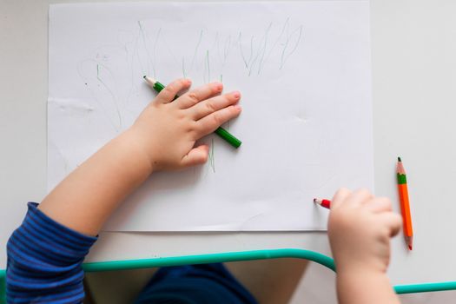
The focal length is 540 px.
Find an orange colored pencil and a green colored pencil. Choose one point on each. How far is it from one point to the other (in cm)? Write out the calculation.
Orange colored pencil: pixel (405, 204), depth ≈ 49.8 cm
Green colored pencil: pixel (217, 131), depth ≈ 50.3 cm
Gap in the image plane ≈ 18.5 cm
Depth gap = 50.3 − 49.8 = 0.5 cm
Total distance = √(gap in the image plane² + depth gap²) = √(18.5² + 0.5²) = 18.5 cm
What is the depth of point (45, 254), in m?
0.459
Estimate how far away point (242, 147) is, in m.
0.505
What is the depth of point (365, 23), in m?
0.510
